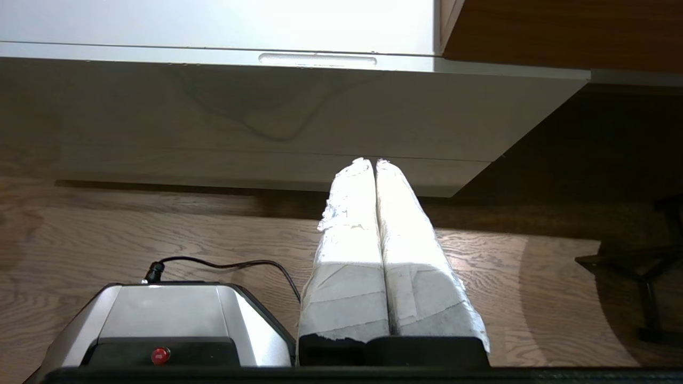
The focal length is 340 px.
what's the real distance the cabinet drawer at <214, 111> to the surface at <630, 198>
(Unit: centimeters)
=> 108.5
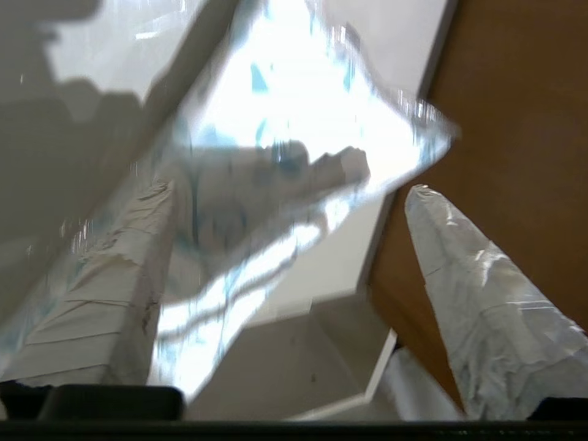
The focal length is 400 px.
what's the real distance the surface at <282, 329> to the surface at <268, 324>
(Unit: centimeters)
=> 2.2
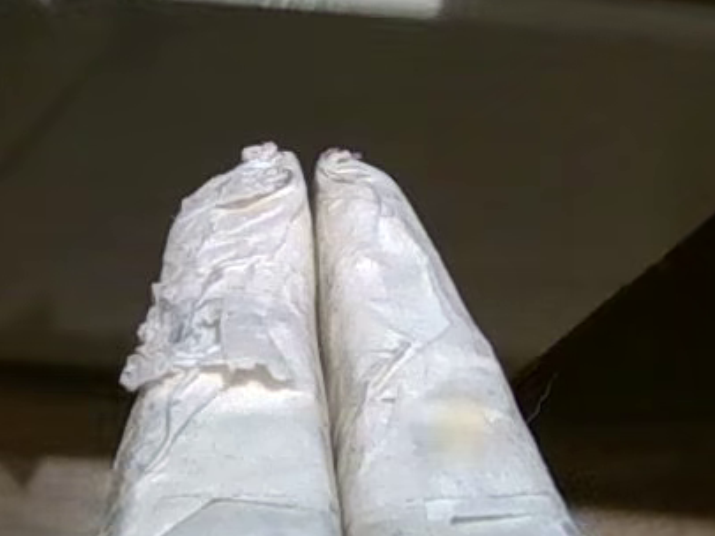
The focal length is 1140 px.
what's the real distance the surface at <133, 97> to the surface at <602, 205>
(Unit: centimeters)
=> 22.5
